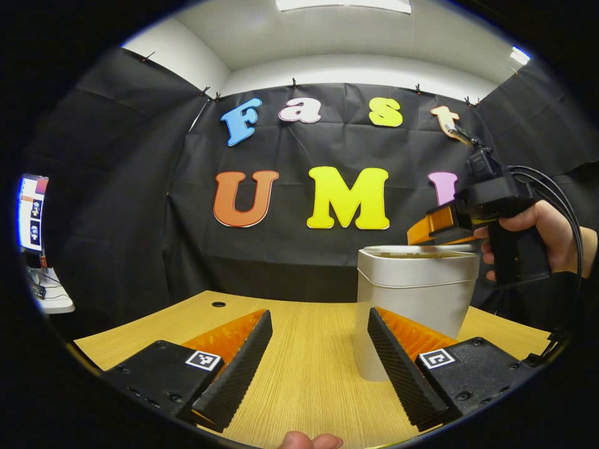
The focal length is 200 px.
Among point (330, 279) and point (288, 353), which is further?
point (330, 279)

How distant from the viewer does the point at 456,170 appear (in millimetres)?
694

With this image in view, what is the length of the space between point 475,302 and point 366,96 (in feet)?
4.288

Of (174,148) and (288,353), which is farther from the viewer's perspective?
(174,148)

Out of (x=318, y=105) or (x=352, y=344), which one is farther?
(x=318, y=105)

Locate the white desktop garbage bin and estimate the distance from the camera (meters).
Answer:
[412,299], 0.207 meters

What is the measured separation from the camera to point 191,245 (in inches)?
30.84

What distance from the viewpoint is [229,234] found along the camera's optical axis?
2.616 feet

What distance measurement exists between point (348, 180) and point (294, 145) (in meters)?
0.305

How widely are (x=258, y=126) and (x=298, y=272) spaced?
2.595 feet

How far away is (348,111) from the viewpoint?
0.817m

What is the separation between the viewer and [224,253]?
2.590 ft

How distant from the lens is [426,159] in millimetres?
740

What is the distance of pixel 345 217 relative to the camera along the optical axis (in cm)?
76.8

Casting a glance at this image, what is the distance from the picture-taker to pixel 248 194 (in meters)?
0.824

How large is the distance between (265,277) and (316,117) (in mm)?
857

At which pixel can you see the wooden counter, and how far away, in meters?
(306, 368), 0.299 meters

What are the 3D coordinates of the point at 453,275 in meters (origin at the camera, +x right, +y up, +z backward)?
(0.201, -0.076, -0.197)

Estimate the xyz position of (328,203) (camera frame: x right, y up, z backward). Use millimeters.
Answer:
(114, 95, -779)
